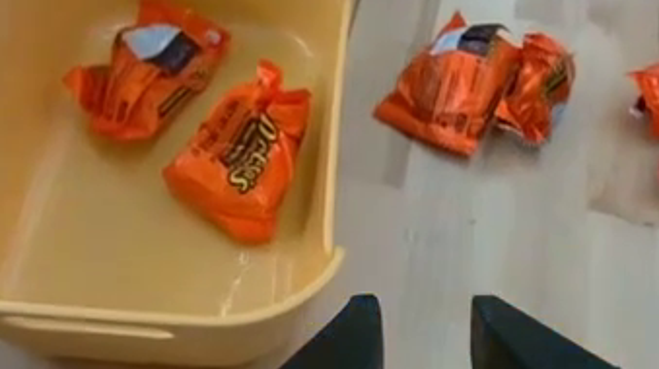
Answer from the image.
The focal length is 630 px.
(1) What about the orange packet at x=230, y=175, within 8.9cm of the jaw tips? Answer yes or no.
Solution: No
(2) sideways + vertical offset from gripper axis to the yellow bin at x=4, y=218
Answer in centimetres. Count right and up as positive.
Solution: [-15.5, -3.1]
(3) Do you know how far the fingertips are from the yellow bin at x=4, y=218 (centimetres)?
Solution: 20.7
